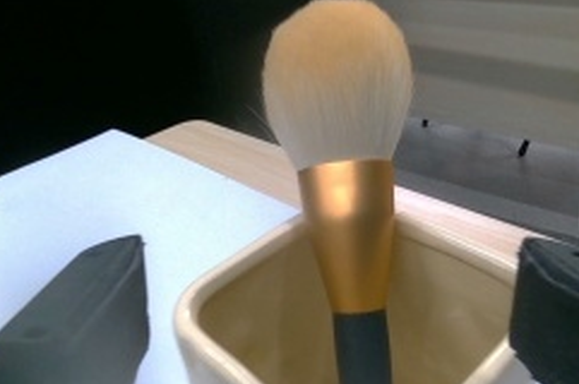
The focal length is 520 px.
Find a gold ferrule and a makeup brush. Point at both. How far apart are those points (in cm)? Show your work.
Gold ferrule: pixel (344, 186), depth ≈ 15.3 cm
Makeup brush: pixel (337, 80), depth ≈ 14.6 cm
Difference across the image ≈ 2.9 cm
Depth difference = 15.3 - 14.6 = 0.7 cm
Total distance = √(difference across the image² + depth difference²) = √(2.9² + 0.7²) = 3.0 cm
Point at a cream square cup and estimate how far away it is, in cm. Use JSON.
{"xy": [253, 320], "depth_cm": 17.0}
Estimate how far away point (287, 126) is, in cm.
15.6
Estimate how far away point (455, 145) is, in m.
1.86
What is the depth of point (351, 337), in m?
0.16
